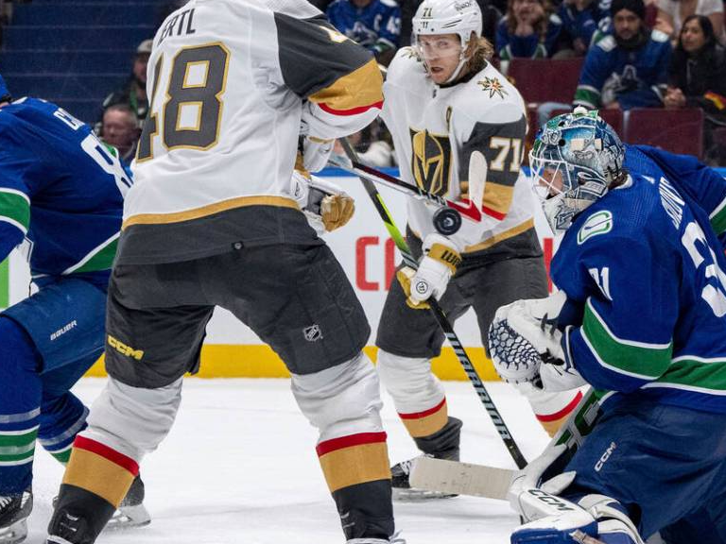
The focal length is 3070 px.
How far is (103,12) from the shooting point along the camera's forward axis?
13171 mm

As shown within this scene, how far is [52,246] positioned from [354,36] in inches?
245

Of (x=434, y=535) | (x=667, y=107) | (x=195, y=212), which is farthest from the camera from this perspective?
(x=667, y=107)

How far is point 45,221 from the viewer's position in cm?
700

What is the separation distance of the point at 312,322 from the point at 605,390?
2.34 ft

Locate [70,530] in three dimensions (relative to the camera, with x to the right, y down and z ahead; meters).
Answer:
(-0.52, 0.46, 5.42)

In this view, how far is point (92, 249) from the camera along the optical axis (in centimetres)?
705

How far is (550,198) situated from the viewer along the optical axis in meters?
5.85

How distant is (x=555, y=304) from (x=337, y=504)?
60 cm

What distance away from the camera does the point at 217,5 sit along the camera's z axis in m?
5.49

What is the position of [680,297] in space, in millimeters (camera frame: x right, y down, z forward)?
(576, 45, 5567)

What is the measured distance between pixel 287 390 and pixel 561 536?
6.45 metres

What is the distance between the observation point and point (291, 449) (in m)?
9.44

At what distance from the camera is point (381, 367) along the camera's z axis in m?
8.18

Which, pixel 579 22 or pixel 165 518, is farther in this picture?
pixel 579 22

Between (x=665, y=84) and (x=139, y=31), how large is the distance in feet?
7.67

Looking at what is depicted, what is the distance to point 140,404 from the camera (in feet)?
18.2

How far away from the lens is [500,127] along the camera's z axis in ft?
25.8

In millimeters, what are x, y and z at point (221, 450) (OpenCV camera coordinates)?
(-432, 545, 9399)

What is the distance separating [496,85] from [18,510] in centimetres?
183

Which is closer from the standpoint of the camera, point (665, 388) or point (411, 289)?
point (665, 388)

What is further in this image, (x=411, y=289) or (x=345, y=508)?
(x=411, y=289)

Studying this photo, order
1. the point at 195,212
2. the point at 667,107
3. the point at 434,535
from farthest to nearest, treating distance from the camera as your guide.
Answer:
the point at 667,107
the point at 434,535
the point at 195,212
